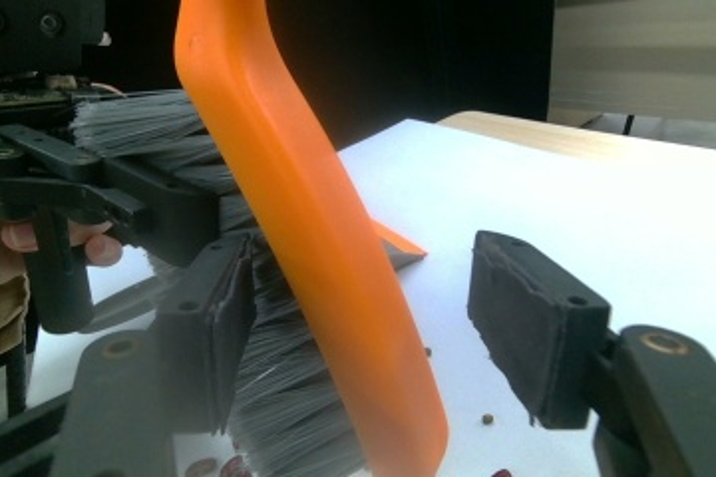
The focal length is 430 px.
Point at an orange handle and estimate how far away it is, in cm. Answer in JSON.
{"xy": [289, 173], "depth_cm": 8.9}
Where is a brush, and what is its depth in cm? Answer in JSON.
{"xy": [293, 432], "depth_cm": 12.2}
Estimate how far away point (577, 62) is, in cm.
140.2
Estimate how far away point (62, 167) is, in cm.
12.2
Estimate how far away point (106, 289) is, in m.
0.42
